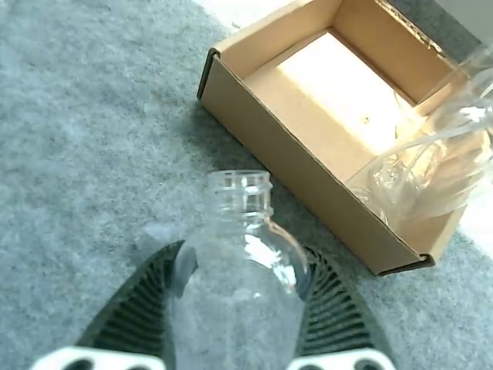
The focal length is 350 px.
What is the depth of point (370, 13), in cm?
26.3
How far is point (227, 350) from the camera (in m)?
0.102
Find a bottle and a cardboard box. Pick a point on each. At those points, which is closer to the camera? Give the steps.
Bottle: pixel (240, 279), depth ≈ 10.2 cm
Cardboard box: pixel (302, 85), depth ≈ 24.7 cm
Comparison: 10.2 < 24.7
Answer: bottle
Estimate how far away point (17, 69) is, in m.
0.183
